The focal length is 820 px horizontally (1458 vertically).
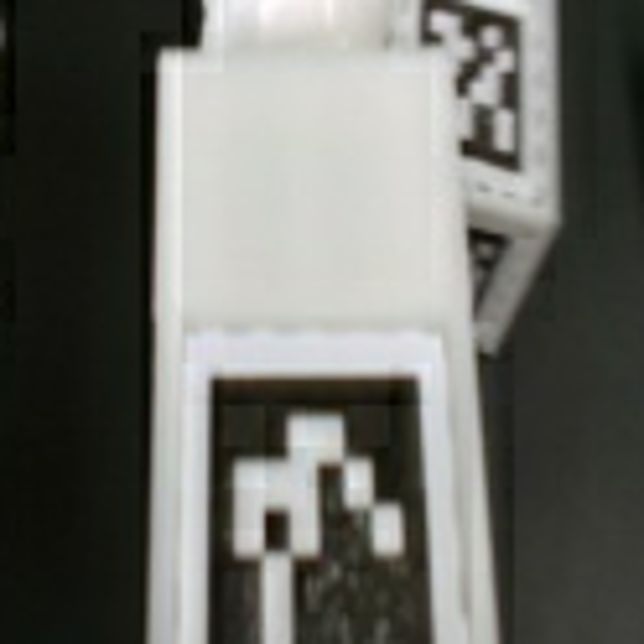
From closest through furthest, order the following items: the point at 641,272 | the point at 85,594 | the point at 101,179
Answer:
1. the point at 85,594
2. the point at 101,179
3. the point at 641,272

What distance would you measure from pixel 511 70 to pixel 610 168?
49mm

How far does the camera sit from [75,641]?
14.7 centimetres

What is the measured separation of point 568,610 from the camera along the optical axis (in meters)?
0.168

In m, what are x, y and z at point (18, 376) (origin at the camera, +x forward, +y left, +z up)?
(0.158, 0.060, -0.006)

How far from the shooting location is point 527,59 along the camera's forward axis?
0.533 ft

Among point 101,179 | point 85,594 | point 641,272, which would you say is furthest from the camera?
point 641,272

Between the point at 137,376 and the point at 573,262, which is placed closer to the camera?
the point at 137,376

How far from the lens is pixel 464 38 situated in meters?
0.161

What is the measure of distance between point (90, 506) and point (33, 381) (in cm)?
1.9

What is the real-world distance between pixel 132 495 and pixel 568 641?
88mm

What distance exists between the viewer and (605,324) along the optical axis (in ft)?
0.614

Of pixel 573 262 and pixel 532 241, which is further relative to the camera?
pixel 573 262

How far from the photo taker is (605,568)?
0.564 ft

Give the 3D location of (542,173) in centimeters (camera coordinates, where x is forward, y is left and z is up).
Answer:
(15.6, -4.1, 1.5)

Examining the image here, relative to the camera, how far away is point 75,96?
17.6 centimetres

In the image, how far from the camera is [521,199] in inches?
6.09

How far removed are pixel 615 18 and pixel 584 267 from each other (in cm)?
4.3

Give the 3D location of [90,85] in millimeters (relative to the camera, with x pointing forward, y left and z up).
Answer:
(177, 50, 29)

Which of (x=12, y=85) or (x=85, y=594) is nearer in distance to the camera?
(x=85, y=594)

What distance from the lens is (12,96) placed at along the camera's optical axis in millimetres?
173

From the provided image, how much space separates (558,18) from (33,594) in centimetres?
14.4
